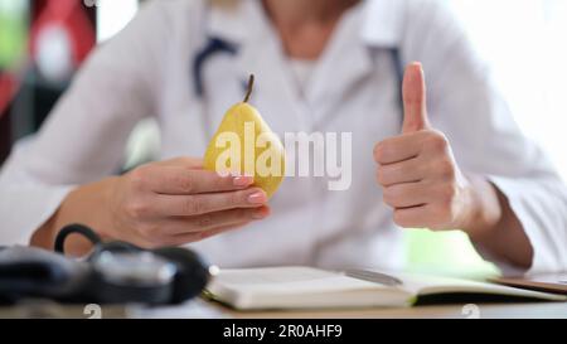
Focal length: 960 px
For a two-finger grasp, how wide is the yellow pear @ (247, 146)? 6.6 cm.
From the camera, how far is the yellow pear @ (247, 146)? 80.0 cm.
